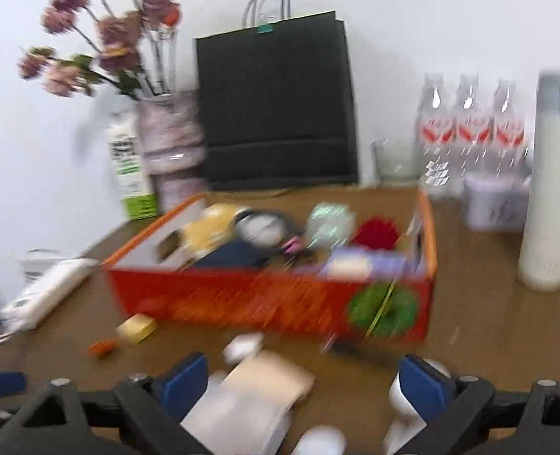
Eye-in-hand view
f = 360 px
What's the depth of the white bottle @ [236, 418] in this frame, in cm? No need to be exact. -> Seen from the camera, the white bottle @ [236, 418] lies at a depth of 19 cm.
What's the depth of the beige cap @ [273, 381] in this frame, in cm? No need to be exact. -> Seen from the camera, the beige cap @ [273, 381] lies at a depth of 25 cm.
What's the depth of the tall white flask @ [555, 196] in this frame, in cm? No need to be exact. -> Seen from the camera, the tall white flask @ [555, 196] lies at a depth of 28 cm.
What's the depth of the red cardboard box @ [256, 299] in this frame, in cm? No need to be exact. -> Seen from the camera, the red cardboard box @ [256, 299] lies at a depth of 30 cm.
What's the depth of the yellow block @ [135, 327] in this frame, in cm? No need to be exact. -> Seen from the camera, the yellow block @ [135, 327] lies at a depth of 34 cm.
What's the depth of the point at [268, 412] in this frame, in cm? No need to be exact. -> Seen from the camera, the point at [268, 412] lies at a depth of 20 cm.
